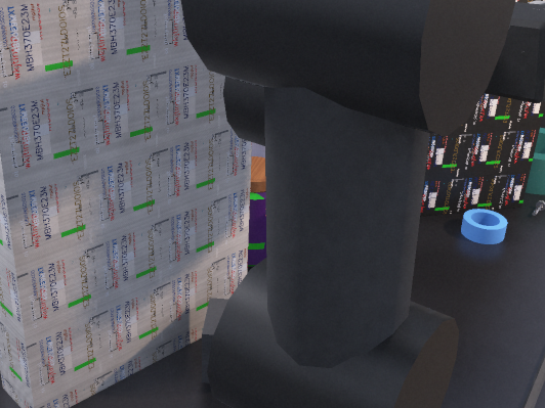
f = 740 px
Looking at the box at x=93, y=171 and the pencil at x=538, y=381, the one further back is the pencil.
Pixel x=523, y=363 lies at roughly 652 mm from the camera.
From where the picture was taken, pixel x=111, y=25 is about 476 mm away.
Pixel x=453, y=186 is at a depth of 872 mm.
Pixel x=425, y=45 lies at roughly 205 mm from the camera.
